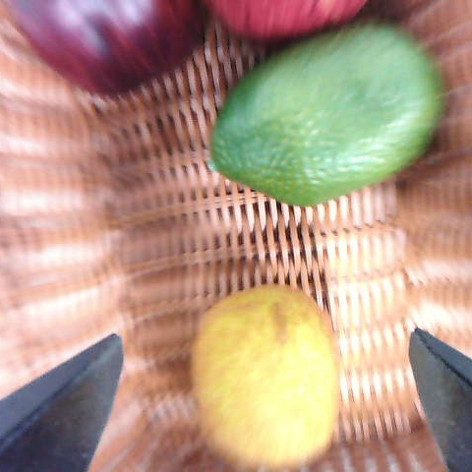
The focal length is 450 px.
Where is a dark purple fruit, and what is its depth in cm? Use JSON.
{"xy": [104, 40], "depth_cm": 14.9}
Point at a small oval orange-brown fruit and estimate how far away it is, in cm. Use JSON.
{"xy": [265, 374], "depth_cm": 15.6}
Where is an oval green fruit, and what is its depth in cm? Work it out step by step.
Position in the image: (328, 115)
Opposite edges: (210, 160), (439, 74)
Span in pixels = √((439 − 210)² + (160 − 74)²) = 245 px
Real span ≈ 8.4 cm
Depth = focal length × real span / span in pixels = 450 × 8.4 / 245 = 15.4 cm
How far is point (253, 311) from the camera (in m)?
0.160
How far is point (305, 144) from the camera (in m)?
0.148
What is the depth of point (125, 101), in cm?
19.7
